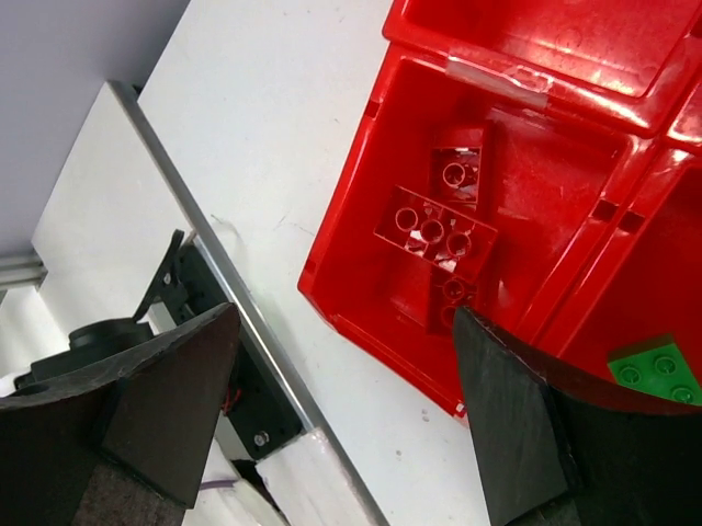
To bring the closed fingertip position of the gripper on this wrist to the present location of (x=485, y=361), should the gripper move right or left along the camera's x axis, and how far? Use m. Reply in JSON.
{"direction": "right", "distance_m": 0.037}

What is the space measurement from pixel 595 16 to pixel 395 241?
154mm

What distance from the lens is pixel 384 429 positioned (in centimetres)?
32.0

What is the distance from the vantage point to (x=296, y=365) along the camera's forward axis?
35.9 centimetres

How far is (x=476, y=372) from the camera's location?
0.12 metres

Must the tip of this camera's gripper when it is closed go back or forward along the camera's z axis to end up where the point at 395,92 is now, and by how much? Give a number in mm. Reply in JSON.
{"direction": "forward", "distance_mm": 51}

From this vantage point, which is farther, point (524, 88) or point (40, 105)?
point (40, 105)

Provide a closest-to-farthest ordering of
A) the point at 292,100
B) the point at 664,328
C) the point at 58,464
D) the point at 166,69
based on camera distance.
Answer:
the point at 58,464
the point at 664,328
the point at 292,100
the point at 166,69

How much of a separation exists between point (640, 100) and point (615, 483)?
0.14 metres

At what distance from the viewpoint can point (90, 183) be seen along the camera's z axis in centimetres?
47.7

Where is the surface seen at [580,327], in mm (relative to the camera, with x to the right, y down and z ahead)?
(87, 26, 169)

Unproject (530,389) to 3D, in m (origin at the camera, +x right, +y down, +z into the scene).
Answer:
(0.032, 0.024, 0.080)

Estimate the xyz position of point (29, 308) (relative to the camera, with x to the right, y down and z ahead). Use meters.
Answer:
(-0.475, 0.069, 0.611)

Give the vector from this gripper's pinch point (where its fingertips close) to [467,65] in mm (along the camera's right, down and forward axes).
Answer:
(49, -97, 23)

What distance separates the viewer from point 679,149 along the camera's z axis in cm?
14.3

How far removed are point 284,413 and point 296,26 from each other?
30.3 centimetres

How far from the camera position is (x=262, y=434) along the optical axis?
1.228 ft

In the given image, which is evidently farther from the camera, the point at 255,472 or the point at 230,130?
the point at 255,472

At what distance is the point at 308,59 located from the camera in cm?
31.4

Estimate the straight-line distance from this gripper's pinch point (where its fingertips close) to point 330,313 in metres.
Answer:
0.12

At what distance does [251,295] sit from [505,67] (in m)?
0.28

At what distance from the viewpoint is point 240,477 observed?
413 millimetres

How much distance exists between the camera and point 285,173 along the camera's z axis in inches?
13.36

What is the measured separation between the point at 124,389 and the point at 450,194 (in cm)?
20.9

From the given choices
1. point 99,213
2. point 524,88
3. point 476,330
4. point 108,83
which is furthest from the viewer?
point 99,213

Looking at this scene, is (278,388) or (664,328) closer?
(664,328)

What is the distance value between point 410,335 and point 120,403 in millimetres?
212
